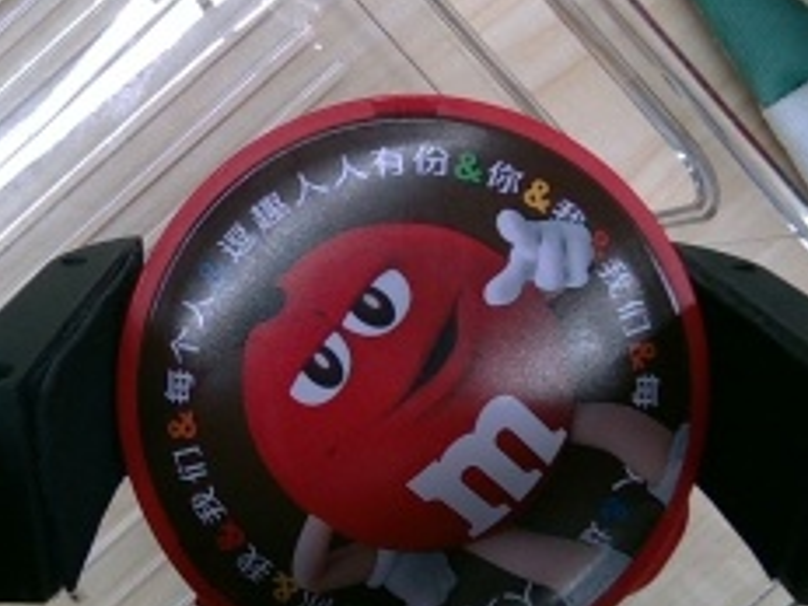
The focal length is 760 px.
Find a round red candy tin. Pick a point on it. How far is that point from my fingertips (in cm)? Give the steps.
Where the fingertips would meet: pixel (414, 304), depth: about 11.2 cm
Round red candy tin: pixel (414, 362), depth: about 7.5 cm
Forward = object depth - fingertip depth = 7.5 - 11.2 = -3.7 cm
Right of the fingertips: about -0.3 cm
Down from the fingertips: about 0.5 cm
Total distance = sqrt(forward^2 + right^2 + down^2) = sqrt((-3.7)^2 + (-0.3)^2 + 0.5^2) = 3.7 cm
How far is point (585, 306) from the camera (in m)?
0.07
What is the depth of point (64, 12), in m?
0.16
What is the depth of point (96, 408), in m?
0.08
